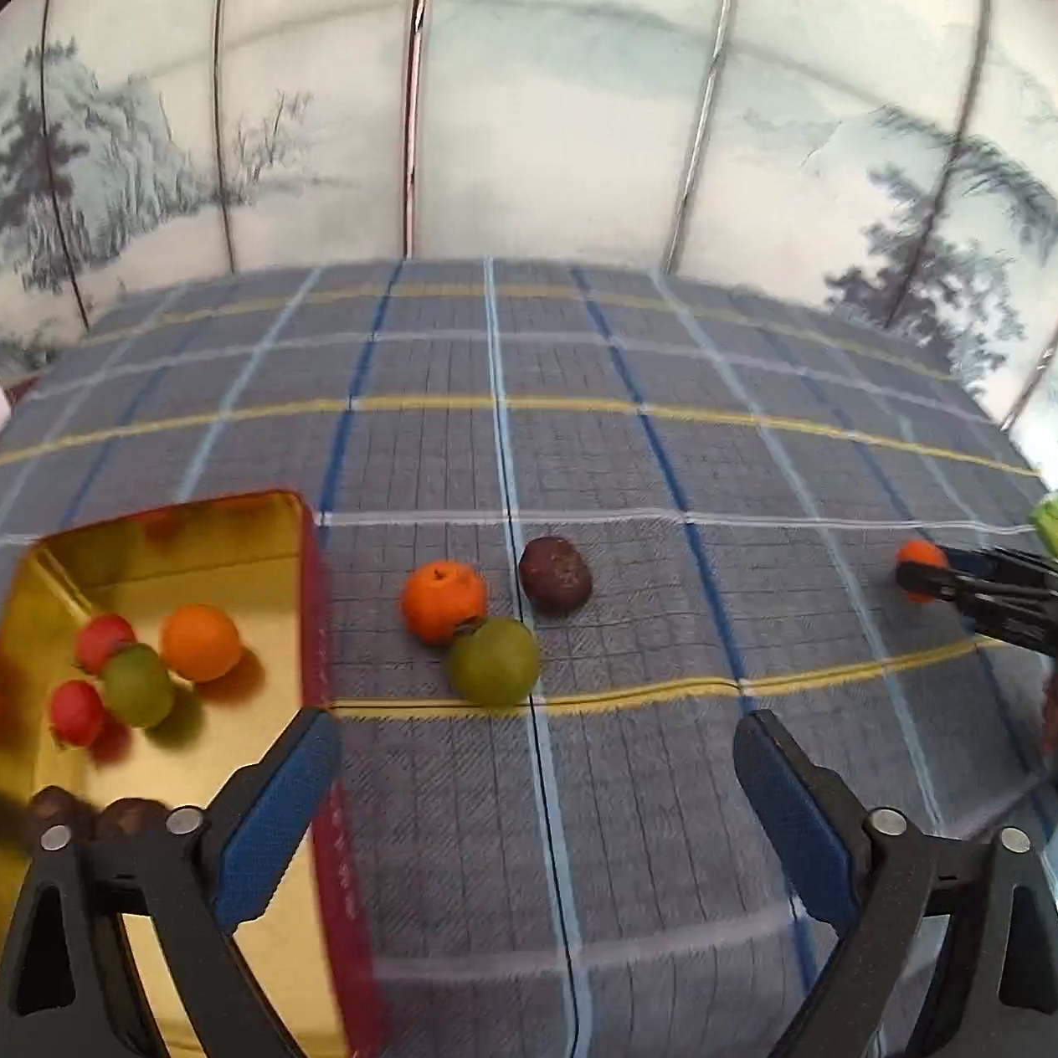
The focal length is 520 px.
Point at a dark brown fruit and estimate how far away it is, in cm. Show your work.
Location: (555, 574)
Edge pixels: (542, 537), (568, 614)
Apparent span = √((568 - 542)² + (614 - 537)²) = 81 px
Actual span ≈ 3.8 cm
Distance from the camera = focal length × actual span / apparent span = 520 × 3.8 / 81 = 24.4 cm
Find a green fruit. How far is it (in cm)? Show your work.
Location: (494, 662)
Edge pixels: (462, 697), (529, 630)
Apparent span = √((529 - 462)² + (697 - 630)²) = 95 px
Actual span ≈ 3.8 cm
Distance from the camera = focal length × actual span / apparent span = 520 × 3.8 / 95 = 20.8 cm
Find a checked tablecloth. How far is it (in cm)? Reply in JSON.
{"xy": [618, 838], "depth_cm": 18.2}
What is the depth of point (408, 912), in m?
0.156
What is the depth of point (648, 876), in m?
0.172
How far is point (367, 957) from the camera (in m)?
0.140
